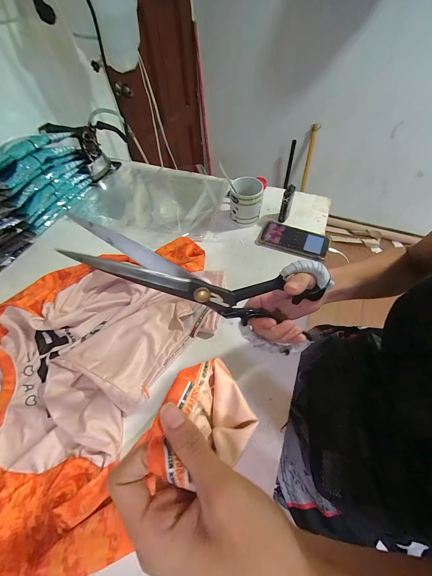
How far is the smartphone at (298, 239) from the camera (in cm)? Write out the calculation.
Edges: (260, 232), (327, 251)
True size across the line of sight ≈ 17.3 cm
Size in the image = √((327 − 260)² + (251 − 232)²) = 70 px
Focal length ≈ 230 px
Distance = focal length × true size ÷ size in the image = 230 × 17.3 ÷ 70 = 56.8 cm
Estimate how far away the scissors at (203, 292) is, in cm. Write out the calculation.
Edges: (58, 250), (316, 301)
True size across the line of sight ≈ 29.1 cm
Size in the image = √((316 − 58)² + (301 − 250)²) = 263 px
Distance = focal length × true size ÷ size in the image = 230 × 29.1 ÷ 263 = 25.4 cm
